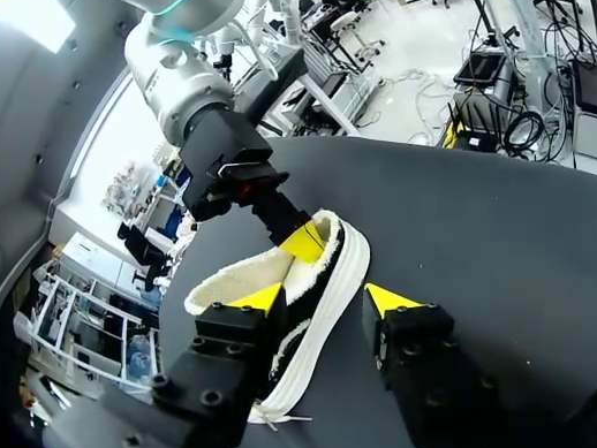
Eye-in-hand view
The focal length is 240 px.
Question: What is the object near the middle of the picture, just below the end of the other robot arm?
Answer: A black and white shoe

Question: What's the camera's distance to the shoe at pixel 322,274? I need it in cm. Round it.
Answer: 20 centimeters

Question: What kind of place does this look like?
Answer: A cluttered robotics lab or workshop

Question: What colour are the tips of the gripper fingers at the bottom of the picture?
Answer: The gripper fingertips are yellow.

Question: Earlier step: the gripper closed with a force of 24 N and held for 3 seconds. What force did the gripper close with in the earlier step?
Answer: The gripper closed with a force of 24 N.

